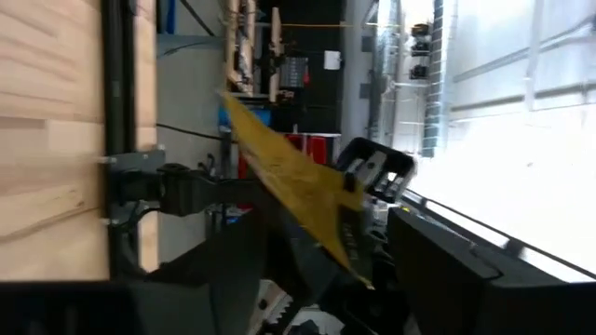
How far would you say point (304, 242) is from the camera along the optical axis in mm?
172

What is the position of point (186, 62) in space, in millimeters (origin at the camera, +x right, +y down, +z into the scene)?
(-1179, -1115, 3109)

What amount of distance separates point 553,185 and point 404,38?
306.7 cm

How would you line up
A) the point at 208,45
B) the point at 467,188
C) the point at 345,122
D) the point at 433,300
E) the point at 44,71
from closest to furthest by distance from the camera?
the point at 433,300, the point at 44,71, the point at 208,45, the point at 467,188, the point at 345,122

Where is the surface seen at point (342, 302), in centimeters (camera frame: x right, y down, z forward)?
(2.7, 8.7, 19.7)

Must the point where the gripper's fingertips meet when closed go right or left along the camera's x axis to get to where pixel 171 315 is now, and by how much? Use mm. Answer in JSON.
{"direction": "left", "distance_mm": 29}

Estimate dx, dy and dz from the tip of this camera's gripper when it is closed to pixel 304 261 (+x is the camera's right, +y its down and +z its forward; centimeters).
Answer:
(-0.8, 3.3, 6.1)

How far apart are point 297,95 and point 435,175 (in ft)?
7.70

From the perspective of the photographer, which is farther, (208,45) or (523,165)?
(523,165)

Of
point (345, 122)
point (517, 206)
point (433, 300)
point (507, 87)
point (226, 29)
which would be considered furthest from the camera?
point (345, 122)

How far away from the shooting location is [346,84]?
485.3 cm

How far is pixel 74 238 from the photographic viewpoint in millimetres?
459

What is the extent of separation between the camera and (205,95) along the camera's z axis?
12.201 ft

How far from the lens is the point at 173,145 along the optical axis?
293.1 centimetres

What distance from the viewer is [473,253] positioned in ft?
0.23

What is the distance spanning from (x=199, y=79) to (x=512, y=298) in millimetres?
3812

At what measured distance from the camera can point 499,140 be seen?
9.178 ft

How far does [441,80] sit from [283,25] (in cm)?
248.5

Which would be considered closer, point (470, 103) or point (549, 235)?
point (549, 235)

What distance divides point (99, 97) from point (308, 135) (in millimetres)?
4224

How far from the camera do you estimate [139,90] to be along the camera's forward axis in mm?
612

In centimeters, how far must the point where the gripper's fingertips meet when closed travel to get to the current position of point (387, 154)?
13.6

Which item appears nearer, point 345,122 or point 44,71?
point 44,71

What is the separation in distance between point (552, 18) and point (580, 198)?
1.50 meters

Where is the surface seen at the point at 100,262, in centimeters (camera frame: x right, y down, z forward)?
(-34.8, 16.1, 51.9)

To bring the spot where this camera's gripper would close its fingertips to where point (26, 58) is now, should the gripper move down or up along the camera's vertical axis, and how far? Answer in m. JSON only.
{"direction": "up", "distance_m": 0.158}

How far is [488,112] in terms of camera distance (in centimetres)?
299.1
